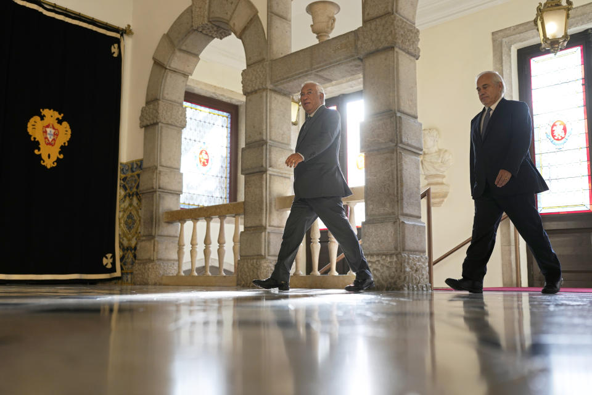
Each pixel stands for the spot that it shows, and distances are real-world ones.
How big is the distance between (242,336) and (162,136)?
265 inches

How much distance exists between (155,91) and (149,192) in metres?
1.39

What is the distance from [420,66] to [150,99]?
181 inches

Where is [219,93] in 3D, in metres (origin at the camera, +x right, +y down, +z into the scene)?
(-1.51, -2.04, 10.54)

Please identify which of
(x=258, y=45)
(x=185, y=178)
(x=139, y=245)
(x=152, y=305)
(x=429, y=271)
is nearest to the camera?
(x=152, y=305)

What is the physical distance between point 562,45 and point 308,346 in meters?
5.63

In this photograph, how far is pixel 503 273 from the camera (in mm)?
7730

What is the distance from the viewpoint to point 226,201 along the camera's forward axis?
35.8 feet

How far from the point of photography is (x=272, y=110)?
5.59m

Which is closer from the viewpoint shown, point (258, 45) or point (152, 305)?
point (152, 305)

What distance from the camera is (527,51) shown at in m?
8.29

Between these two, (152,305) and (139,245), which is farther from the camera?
(139,245)

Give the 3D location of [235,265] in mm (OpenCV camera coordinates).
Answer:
(-661, 749, 5895)

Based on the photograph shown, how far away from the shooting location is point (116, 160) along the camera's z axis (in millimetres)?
7613

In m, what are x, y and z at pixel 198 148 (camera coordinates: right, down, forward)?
(-1.93, -0.97, 10.59)

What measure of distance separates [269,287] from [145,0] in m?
5.72

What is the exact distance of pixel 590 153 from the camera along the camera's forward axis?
7645 mm

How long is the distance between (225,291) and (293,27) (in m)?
7.22

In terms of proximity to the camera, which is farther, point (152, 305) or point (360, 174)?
point (360, 174)

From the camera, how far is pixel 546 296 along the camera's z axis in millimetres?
2773

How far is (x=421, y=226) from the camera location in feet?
14.3

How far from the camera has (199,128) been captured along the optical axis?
10664 millimetres

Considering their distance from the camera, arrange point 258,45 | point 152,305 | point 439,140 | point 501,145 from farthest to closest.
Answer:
point 439,140
point 258,45
point 501,145
point 152,305
